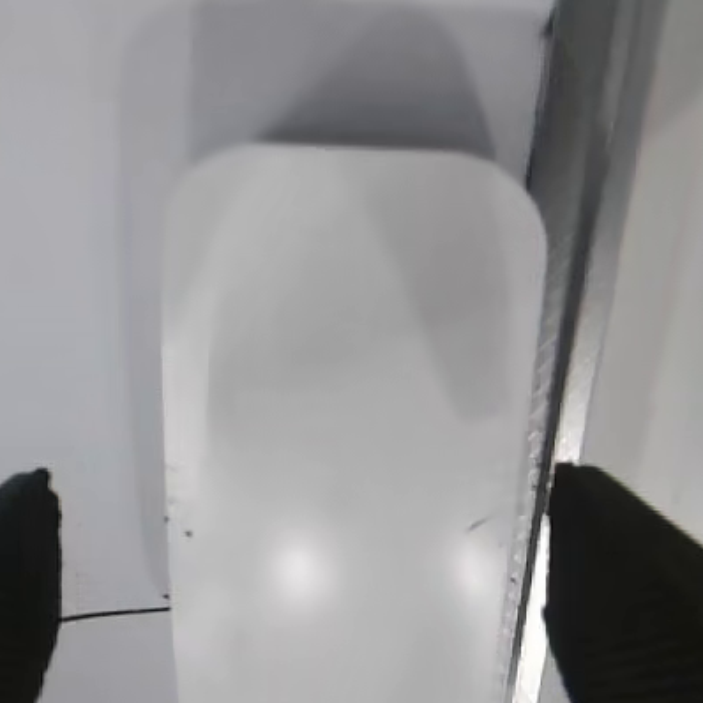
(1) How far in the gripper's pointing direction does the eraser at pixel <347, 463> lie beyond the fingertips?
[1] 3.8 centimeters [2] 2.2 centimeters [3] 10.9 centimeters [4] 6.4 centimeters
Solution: 1
